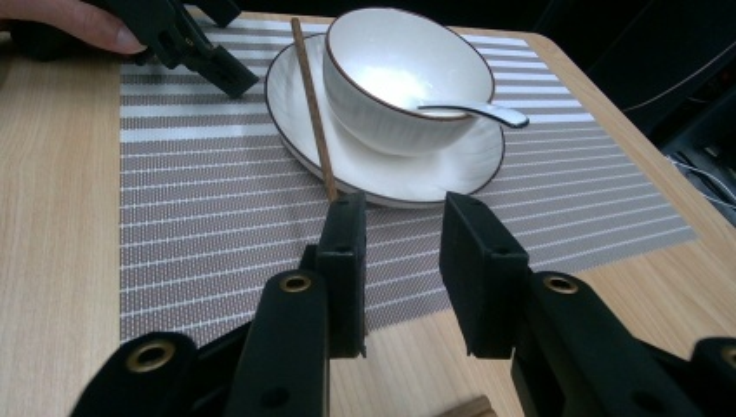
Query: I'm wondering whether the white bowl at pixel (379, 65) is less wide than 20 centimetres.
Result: yes
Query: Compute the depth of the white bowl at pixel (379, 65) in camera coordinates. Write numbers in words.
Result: twenty-seven centimetres
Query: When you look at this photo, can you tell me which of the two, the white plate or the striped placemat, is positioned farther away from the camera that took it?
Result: the white plate
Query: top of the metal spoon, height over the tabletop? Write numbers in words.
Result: nine centimetres
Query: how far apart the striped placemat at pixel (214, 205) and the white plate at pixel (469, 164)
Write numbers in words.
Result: eighteen centimetres
